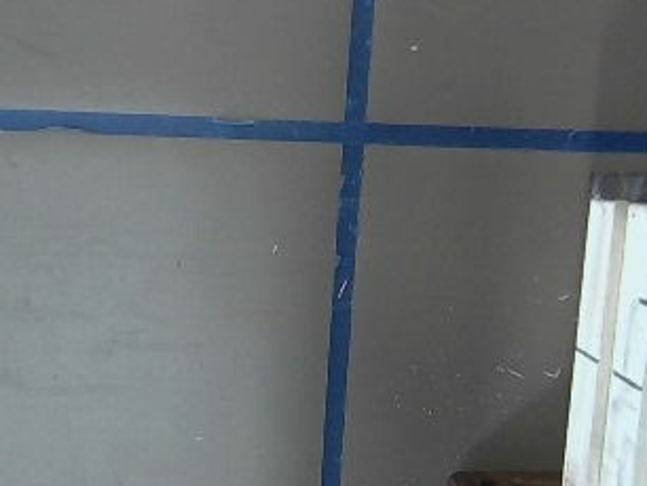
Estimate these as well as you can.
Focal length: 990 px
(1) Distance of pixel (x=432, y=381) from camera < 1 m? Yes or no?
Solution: yes
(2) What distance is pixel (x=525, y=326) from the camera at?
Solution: 0.480 m
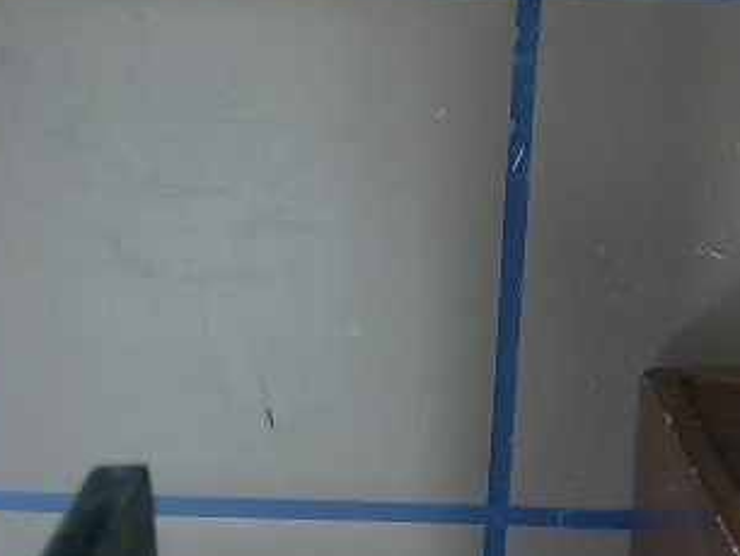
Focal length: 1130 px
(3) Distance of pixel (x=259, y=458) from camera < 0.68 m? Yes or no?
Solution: yes
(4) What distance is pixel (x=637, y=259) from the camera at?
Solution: 0.472 m
